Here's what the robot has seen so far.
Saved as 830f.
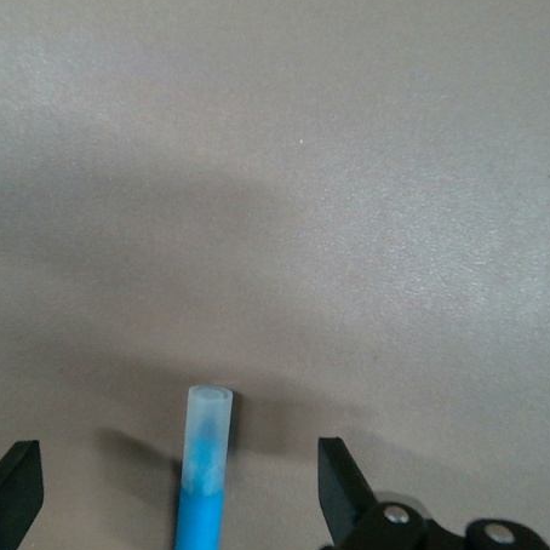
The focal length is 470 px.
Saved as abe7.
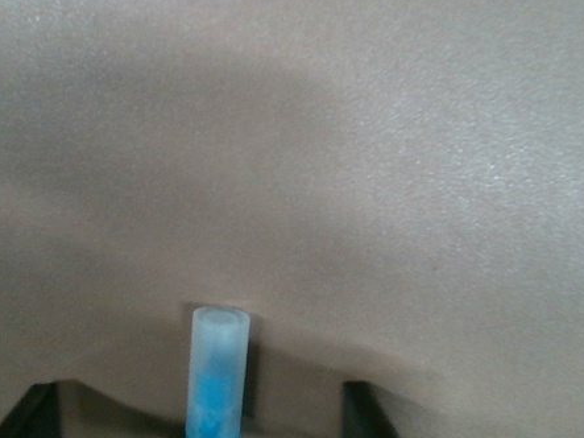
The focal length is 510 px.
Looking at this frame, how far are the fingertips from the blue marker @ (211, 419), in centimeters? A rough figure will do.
3
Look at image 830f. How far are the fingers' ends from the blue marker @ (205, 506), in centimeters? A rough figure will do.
2
